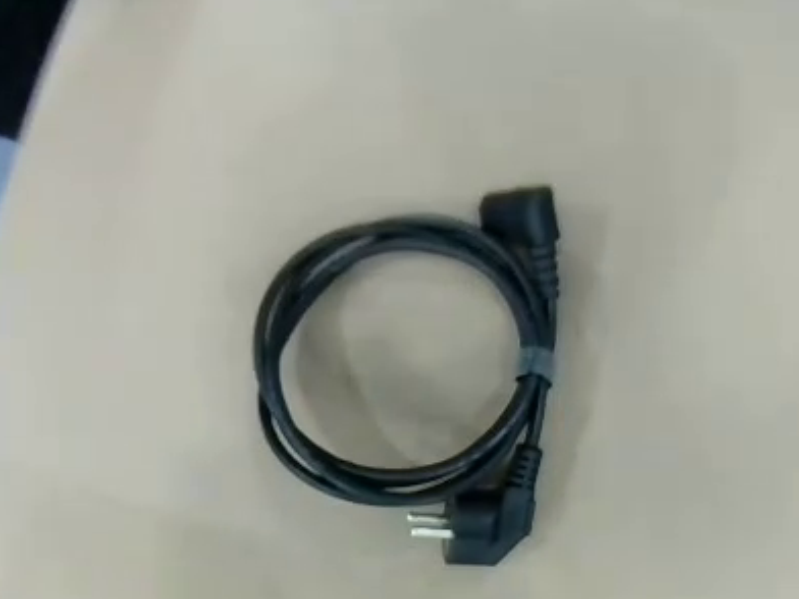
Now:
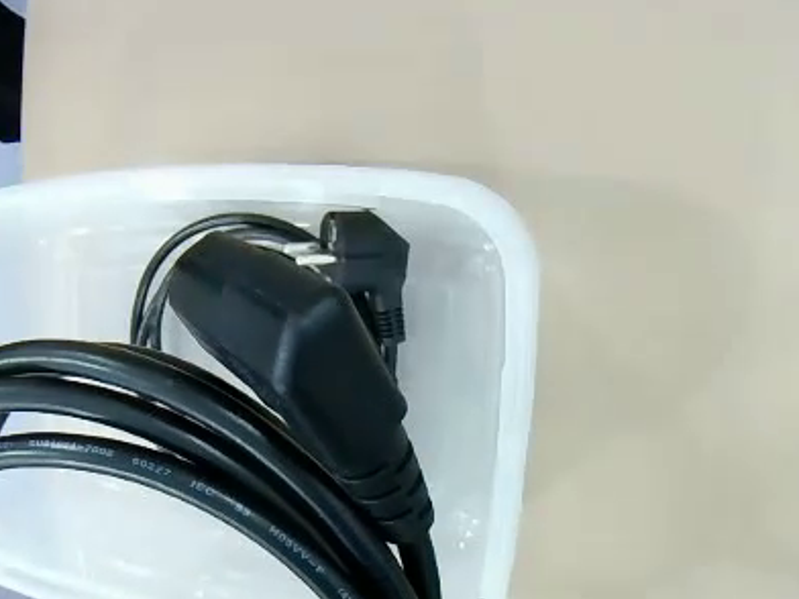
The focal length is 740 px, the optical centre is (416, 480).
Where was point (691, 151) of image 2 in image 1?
out of view
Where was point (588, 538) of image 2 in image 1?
out of view
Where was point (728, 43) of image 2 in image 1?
out of view
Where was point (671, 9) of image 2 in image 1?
out of view
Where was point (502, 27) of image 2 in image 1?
out of view
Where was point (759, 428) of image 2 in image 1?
out of view
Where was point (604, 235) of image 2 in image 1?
out of view
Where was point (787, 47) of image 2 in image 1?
out of view
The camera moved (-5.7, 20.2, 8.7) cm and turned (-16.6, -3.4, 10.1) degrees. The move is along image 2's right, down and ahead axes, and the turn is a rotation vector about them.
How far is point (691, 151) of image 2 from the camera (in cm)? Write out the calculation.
In image 1: out of view, so can't triangulate
Estimated depth ≈ 30.6 cm
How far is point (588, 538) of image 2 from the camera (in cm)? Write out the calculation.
In image 1: out of view, so can't triangulate
Estimated depth ≈ 38.8 cm
